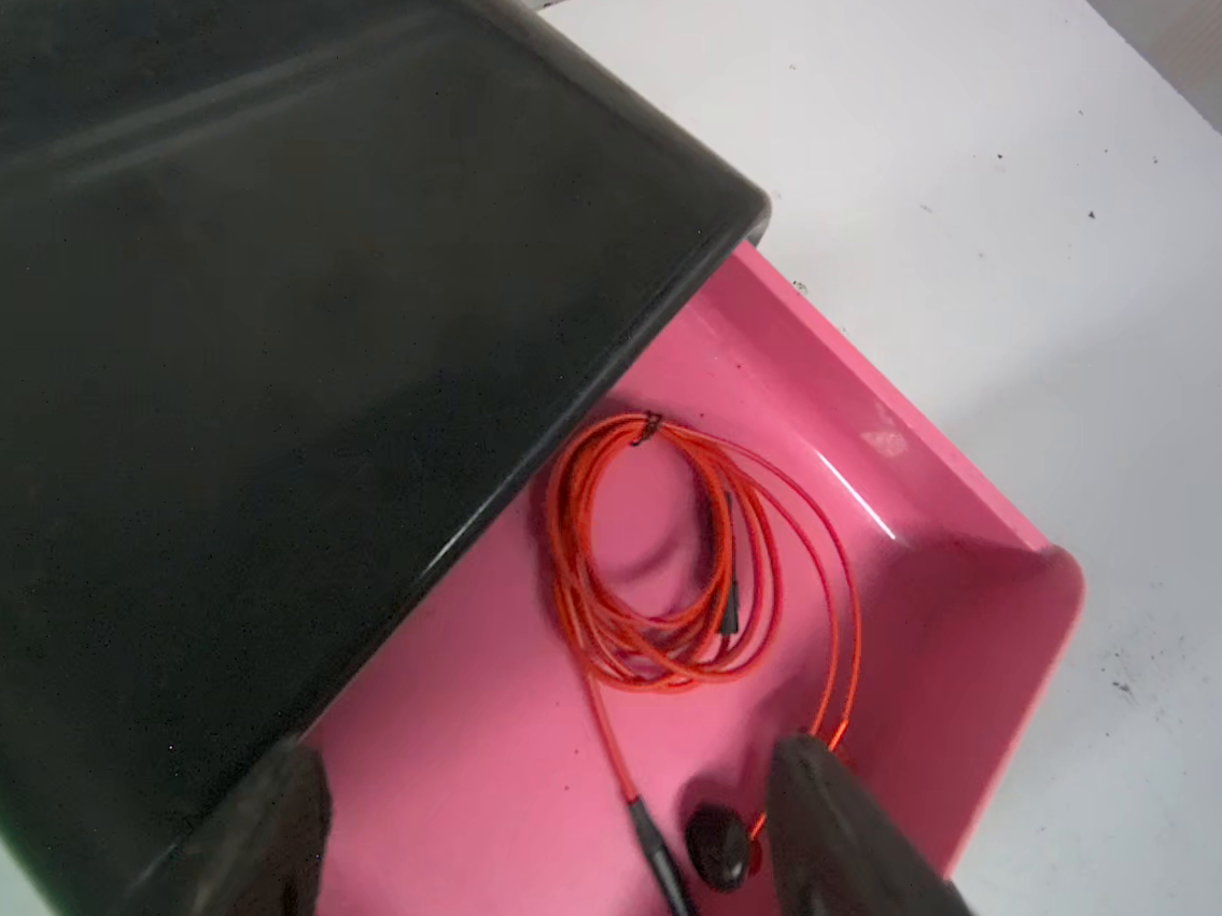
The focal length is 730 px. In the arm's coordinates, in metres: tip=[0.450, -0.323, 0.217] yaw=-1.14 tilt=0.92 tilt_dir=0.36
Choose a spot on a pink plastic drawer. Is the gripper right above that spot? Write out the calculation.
Pink plastic drawer: at (489, 898)
Where the gripper would land: (522, 756)
Error right in the picture ≈ -0.006 m
Error up in the picture ≈ -0.026 m
Picture right, in the arm's axes = (cos(yaw), sin(yaw)) = (cos(-1.14), sin(-1.14)) = (0.418, -0.909)
Picture up, in the arm's axes = (-sin(yaw), cos(yaw)) = (0.909, 0.418)
Move = error right × picture right + error up × picture up = -0.006 × (0.418, -0.909) + (-0.026) × (0.909, 0.418) = (-0.026, -0.005) m
New position = tip + move = (0.450, -0.323) + (-0.026, -0.005) = (0.424, -0.328) m
Distance to move = √((-0.026)² + (-0.005)²) = 0.026 m
Lined up (within 0.02 m)? 0.026 ≥ 0.02, so no
